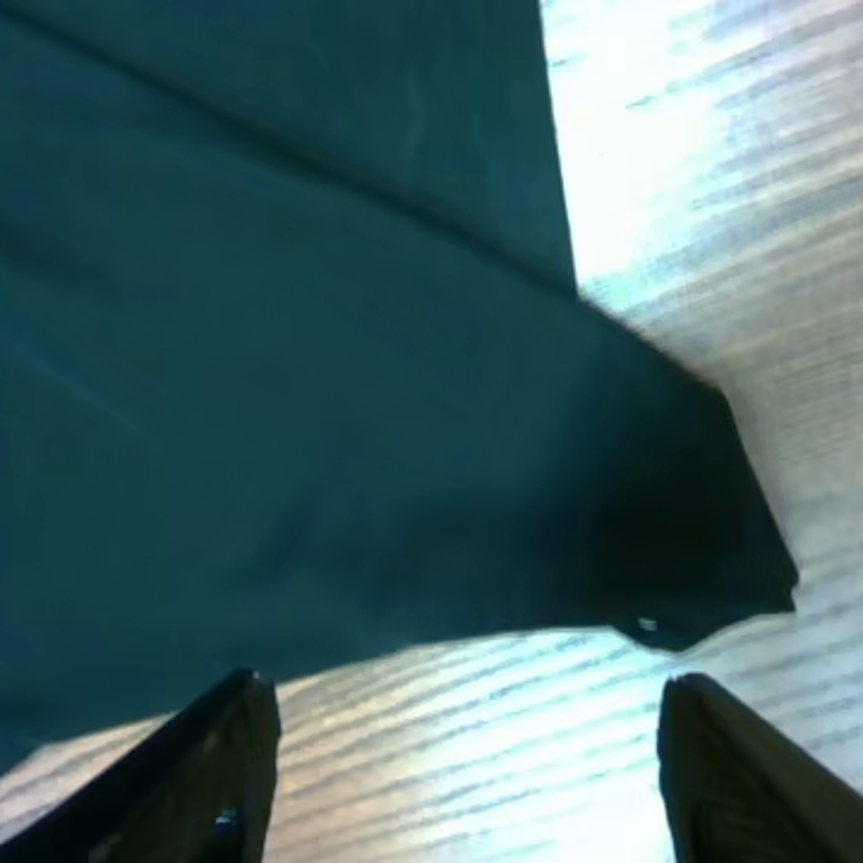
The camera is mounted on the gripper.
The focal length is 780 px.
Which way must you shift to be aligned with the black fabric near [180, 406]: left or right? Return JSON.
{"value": "left"}

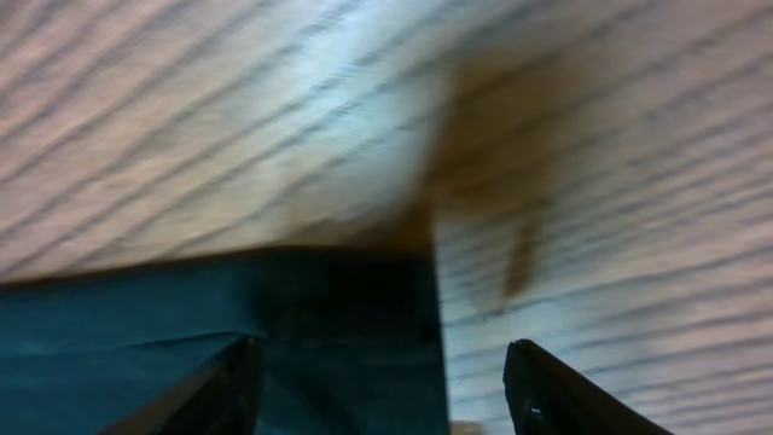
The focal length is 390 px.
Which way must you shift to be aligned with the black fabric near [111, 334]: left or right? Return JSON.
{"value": "left"}

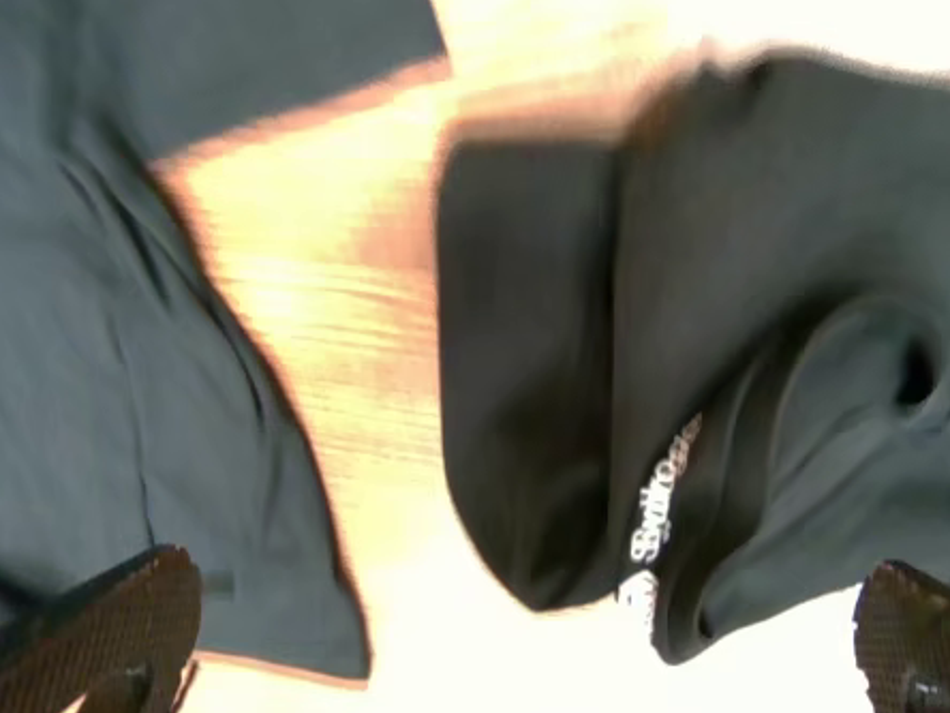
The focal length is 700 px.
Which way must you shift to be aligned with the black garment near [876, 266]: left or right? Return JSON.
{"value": "right"}

